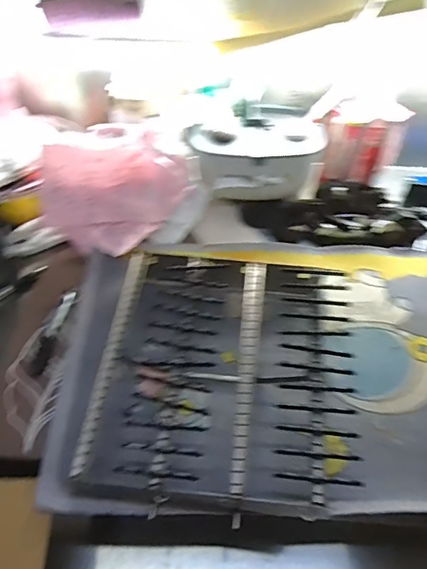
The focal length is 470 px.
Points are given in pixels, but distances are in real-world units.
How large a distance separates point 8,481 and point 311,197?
657mm

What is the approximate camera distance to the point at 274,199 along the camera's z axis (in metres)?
0.796

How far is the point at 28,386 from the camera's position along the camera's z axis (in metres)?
0.565

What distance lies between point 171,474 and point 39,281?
36.3 cm

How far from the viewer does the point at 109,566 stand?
1.850ft

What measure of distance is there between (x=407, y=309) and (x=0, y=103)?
0.728m

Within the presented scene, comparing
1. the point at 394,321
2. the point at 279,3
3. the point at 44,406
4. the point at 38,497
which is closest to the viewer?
the point at 38,497

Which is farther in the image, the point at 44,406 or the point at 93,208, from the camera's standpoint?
the point at 93,208

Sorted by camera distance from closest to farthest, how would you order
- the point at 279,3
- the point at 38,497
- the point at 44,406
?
the point at 38,497
the point at 44,406
the point at 279,3

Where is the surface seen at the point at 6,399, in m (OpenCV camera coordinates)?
(-0.248, 0.138, 0.554)

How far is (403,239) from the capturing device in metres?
0.750

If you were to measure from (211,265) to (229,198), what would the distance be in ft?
0.624

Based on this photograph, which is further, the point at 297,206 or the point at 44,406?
the point at 297,206

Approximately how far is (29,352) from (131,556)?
0.938 ft

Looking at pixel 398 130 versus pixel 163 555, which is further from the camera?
pixel 398 130

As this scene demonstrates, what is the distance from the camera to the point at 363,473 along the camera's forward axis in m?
0.499

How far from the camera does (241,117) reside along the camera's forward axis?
0.797 meters

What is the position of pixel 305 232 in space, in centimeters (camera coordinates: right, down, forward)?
(14.9, -8.4, 76.1)

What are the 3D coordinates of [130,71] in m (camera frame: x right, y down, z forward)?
(-0.136, -0.348, 0.769)

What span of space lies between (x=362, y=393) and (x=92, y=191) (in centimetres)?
46.8

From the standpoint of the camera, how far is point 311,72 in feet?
2.665

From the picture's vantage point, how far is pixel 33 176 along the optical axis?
75.6 cm

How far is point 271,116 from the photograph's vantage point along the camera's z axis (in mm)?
793
